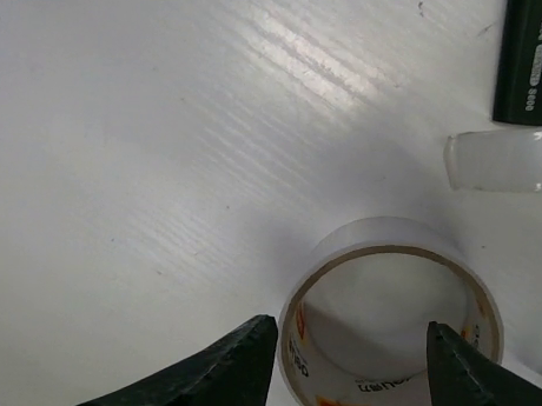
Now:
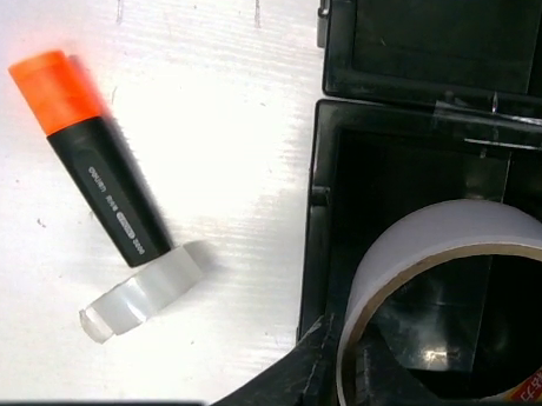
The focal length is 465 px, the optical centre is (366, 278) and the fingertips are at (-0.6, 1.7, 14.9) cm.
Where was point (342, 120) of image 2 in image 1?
out of view
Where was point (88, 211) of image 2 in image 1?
[488, 24]
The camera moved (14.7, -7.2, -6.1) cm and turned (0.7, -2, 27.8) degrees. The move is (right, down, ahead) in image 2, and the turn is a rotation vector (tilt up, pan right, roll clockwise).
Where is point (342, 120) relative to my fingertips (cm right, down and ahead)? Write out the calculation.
Match in image 1: out of view, so can't triangulate
Depth ≈ 16.7 cm
Right of the camera = (x - centre x) × depth / focal length = (342 - 366) × 16.7 / 465 = -0.9 cm
Down from the camera = (y - centre y) × depth / focal length = (120 - 278) × 16.7 / 465 = -5.7 cm
From the fingertips = (right, down, depth) - fingertips = (-0.9, -5.7, 16.7) - (-0.6, 1.7, 14.9) = (-0.3, -7.4, 1.8) cm
If I closed now, would that point be between the fingertips? no
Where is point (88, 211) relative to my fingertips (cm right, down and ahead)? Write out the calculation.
Match in image 1: (488, 24)
Lens distortion: small
Without the rotation = (488, 24) rotated by (-0.7, 2, -27.8) degrees = (372, -1)
Disparity in x = 372 - 88 = 284 px
Pixels from centre = 372 - 366 = 6 px
Depth = (focal length × move right - pixels from centre × move ahead) / disparity = (465 × 14.7 - 6 × (-6.1)) / 284 = (6835.5 - (-36.6)) / 284 = 6872.1 / 284 = 24.2 cm
Right of the camera ≈ -14.6 cm
Down from the camera ≈ -3.6 cm
From the fingertips = (right, down, depth) - fingertips = (-14.6, -3.6, 24.2) - (-0.6, 1.7, 14.9) = (-14.0, -5.3, 9.3) cm
If I closed now, would that point be between the fingertips? no
